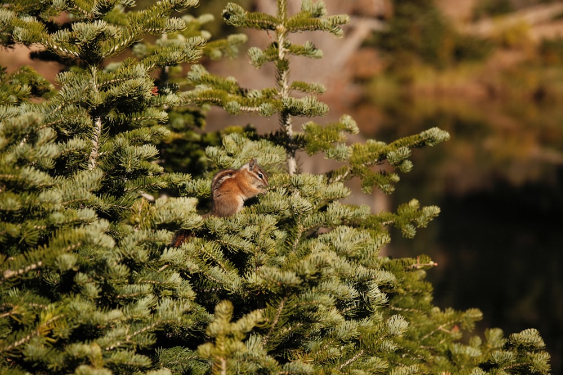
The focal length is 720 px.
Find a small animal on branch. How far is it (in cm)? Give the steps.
Pixel: (231, 193)
Edge pixels: (172, 244), (261, 167)
Size in pixels = sqrt((261 - 172)^2 + (244 - 167)^2) = 118 px
True size: about 16.0 cm
Distance from the camera = focal length * true size / size in pixels = 720 * 16.0 / 118 = 97.6 cm
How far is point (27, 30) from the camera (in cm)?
83.1
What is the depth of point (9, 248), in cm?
74.1
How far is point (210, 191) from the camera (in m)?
0.98
